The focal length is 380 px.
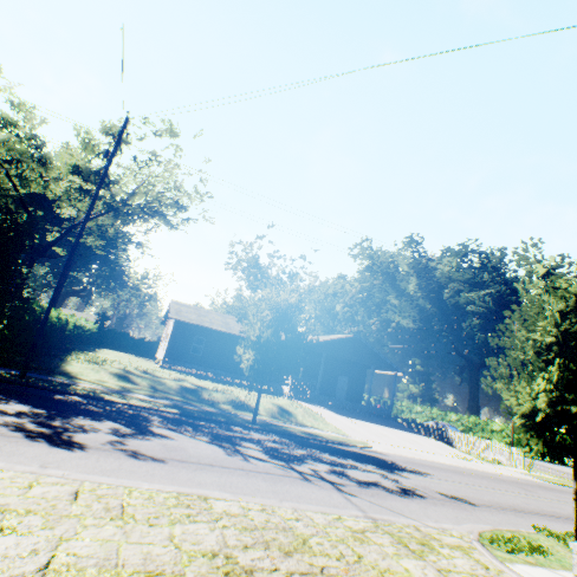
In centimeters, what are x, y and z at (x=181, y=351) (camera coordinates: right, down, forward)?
(-947, 548, 3380)

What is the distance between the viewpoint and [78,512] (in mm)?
5084

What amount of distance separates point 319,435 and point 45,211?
6435cm

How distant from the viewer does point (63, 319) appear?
25684 millimetres

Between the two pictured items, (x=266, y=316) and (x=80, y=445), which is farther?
(x=266, y=316)

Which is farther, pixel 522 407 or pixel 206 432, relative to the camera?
pixel 206 432

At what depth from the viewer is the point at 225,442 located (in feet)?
39.8

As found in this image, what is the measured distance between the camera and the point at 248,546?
5.37 m

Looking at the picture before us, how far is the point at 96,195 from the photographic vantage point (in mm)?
16186

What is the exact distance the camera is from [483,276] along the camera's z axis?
7569 centimetres

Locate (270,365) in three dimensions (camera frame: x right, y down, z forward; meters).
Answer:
(-0.86, 3.49, 17.65)

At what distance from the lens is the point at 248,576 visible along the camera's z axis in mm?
4685

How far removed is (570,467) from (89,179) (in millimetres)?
53688

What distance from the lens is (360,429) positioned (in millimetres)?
25294

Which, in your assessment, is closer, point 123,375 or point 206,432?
point 206,432

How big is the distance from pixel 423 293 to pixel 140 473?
76.4 metres

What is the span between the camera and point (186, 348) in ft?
111

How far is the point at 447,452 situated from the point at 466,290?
52139 millimetres

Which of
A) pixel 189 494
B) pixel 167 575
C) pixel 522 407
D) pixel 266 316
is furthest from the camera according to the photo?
pixel 266 316

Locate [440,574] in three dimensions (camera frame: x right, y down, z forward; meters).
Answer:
(2.25, 4.22, 6.04)

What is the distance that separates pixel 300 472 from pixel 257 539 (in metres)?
5.18

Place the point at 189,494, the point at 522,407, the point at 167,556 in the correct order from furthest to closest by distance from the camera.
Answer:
1. the point at 522,407
2. the point at 189,494
3. the point at 167,556

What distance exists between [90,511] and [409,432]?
28866 mm
